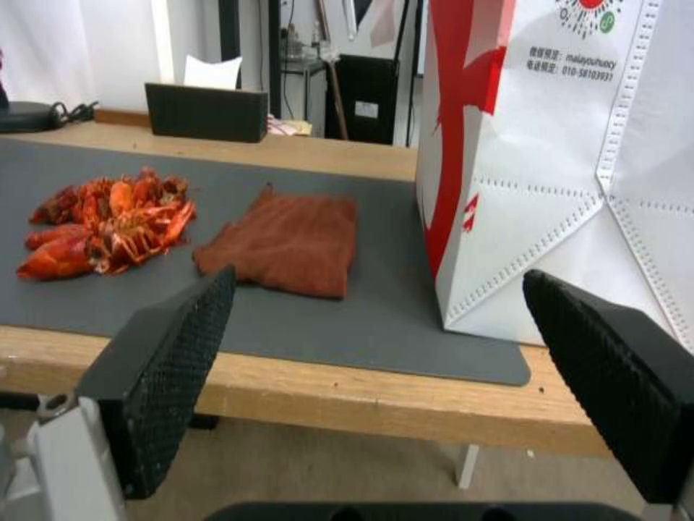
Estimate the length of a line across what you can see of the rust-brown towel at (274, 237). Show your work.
Real size ≈ 14.4 cm
Edge pixels: (222, 228), (354, 251)
Size in the image = sqrt((354 - 222)^2 + (251 - 228)^2) = 134 px
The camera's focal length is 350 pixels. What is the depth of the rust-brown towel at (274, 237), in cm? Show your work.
Distance from the camera = focal length * real size / size in the image = 350 * 14.4 / 134 = 37.6 cm
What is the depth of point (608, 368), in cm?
8.6
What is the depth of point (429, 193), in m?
0.36
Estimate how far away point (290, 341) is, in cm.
26.7
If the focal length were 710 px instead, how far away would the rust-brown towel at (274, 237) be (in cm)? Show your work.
Distance from the camera = focal length * real size / size in the image = 710 * 14.4 / 134 = 76.3 cm
